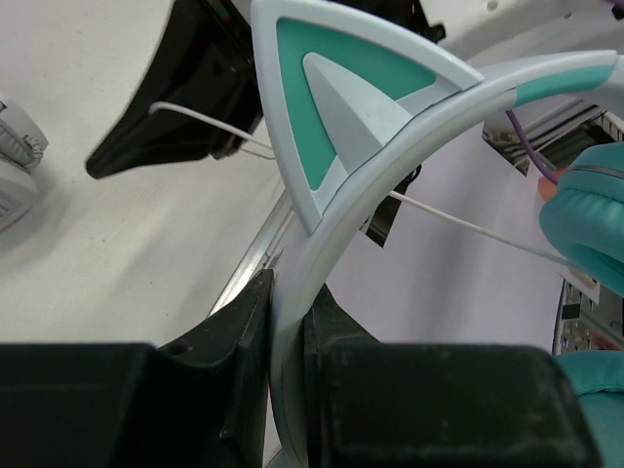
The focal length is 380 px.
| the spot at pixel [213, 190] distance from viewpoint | 47.3 cm. |
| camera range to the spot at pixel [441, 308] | 57.4 cm. |
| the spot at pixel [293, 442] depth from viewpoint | 10.7 cm. |
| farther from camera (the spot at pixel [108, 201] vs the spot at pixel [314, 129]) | The spot at pixel [108, 201]. |
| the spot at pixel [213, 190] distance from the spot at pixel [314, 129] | 40.7 cm. |
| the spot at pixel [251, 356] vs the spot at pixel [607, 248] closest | The spot at pixel [251, 356]. |
